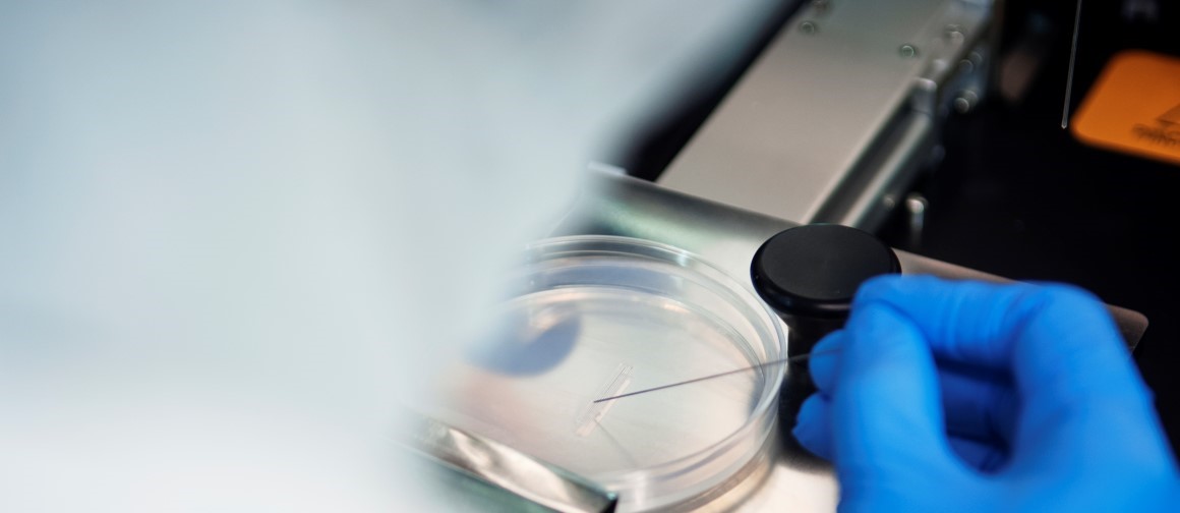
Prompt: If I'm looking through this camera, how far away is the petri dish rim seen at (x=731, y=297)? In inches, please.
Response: 19.5 inches

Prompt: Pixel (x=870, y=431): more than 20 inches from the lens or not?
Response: no

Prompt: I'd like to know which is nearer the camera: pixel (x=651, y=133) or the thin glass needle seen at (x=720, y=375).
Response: the thin glass needle seen at (x=720, y=375)

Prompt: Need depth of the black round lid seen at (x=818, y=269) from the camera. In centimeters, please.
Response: 46.2 centimeters

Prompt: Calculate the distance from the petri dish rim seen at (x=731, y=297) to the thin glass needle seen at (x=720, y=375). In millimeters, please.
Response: 31 millimeters

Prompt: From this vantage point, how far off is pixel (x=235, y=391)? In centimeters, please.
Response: 46.5 centimeters

